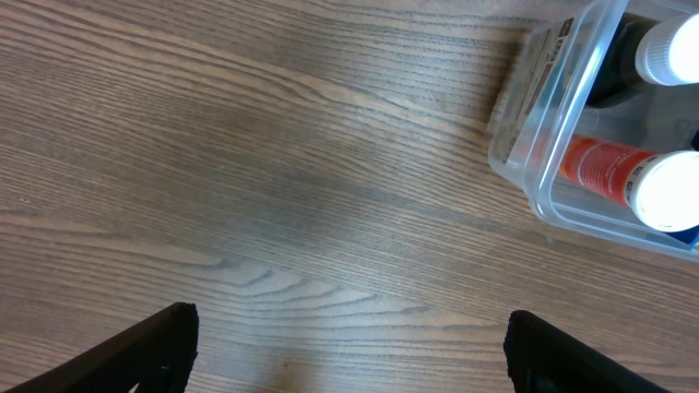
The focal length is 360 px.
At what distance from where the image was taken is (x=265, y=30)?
0.25 metres

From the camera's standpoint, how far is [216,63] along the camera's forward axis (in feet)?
0.83

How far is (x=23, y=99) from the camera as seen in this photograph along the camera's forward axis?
257 millimetres

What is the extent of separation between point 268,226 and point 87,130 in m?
0.15

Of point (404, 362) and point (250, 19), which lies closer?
point (250, 19)

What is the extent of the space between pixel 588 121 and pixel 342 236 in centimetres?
21.4

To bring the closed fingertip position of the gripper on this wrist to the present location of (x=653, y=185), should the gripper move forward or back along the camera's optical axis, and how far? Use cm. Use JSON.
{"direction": "forward", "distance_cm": 4.9}

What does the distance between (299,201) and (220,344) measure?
157 mm

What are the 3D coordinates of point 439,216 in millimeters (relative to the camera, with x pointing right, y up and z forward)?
(73, -15, 293)

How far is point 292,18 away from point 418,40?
0.09 metres

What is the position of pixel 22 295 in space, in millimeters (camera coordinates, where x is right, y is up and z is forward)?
(-282, -84, 302)

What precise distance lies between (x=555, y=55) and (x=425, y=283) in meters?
0.20

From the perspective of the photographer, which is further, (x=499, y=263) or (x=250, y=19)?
(x=499, y=263)

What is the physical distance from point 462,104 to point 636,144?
0.481 ft

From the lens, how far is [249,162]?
275 mm

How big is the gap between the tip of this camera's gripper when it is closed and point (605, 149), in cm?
16.8

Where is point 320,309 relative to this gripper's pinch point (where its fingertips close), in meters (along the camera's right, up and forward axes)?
(-0.026, -0.065, 0.219)

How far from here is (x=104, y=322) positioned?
0.31 m

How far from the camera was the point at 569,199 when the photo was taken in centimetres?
24.3

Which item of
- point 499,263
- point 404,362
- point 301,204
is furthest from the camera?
point 404,362

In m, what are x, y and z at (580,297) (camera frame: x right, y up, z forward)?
(0.209, -0.090, 0.319)

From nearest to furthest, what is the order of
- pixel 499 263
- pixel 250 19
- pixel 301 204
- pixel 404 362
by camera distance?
pixel 250 19
pixel 301 204
pixel 499 263
pixel 404 362

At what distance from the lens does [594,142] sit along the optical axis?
0.19 metres

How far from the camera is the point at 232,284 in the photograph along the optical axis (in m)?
0.30

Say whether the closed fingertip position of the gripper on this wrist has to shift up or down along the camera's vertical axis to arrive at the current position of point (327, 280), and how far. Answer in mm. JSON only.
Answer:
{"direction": "down", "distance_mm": 37}

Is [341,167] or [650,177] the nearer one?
[650,177]

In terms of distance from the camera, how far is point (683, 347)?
0.34 m
